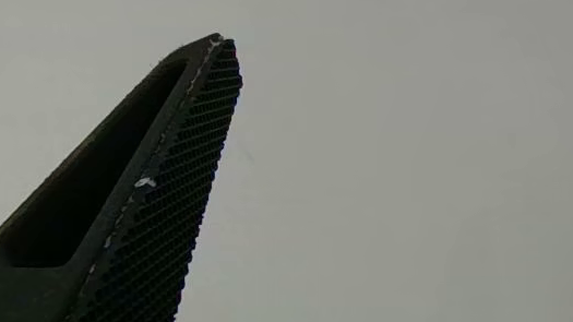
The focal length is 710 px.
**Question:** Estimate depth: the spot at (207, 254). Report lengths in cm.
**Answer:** Around 27.6 cm.

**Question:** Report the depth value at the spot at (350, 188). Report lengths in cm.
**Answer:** Around 29.0 cm.

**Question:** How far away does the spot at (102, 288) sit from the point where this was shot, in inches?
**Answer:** Around 3.3 in.

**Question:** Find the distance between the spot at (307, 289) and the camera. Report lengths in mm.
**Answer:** Around 260 mm.

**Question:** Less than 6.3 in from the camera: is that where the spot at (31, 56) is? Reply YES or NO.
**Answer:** NO.

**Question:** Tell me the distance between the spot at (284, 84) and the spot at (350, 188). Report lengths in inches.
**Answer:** Around 2.9 in.

